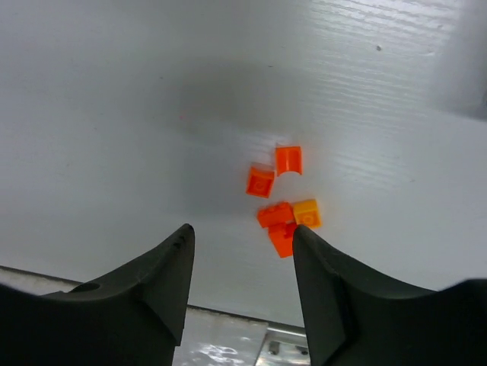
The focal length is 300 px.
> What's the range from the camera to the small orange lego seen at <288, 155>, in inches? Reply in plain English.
Roughly 7.3 in.
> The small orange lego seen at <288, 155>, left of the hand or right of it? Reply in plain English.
Right, judging by the image.
